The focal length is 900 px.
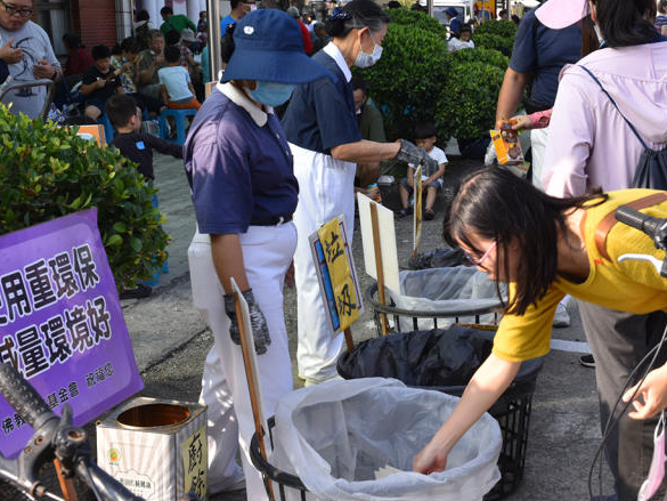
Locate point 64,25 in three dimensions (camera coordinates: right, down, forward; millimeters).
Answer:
(-4627, -3883, 15939)

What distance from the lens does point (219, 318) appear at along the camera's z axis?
3.29 metres

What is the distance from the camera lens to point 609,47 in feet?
9.58

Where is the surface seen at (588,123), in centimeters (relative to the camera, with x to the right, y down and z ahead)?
(83, -41, 289)

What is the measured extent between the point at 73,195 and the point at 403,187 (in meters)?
5.42

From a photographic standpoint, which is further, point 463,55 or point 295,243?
point 463,55

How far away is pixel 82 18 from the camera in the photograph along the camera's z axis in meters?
16.0

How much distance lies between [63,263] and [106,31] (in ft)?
47.2

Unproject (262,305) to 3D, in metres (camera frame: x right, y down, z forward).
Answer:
(-0.26, 0.20, 3.33)

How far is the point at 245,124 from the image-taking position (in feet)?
10.3

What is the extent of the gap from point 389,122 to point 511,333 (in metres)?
7.31

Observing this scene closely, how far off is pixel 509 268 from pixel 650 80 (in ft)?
3.60

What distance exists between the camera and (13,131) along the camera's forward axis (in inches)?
134

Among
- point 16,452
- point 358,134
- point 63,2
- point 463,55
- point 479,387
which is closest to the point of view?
point 479,387

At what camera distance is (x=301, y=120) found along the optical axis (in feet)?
14.7

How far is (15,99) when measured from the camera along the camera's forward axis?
682 cm

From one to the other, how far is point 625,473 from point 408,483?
66 cm

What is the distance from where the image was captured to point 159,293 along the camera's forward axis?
20.6 feet

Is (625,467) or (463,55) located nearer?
(625,467)

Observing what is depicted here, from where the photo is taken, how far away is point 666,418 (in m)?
2.46

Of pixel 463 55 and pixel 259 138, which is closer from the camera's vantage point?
pixel 259 138

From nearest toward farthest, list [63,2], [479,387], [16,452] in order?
[479,387] → [16,452] → [63,2]

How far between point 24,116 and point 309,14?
656 inches
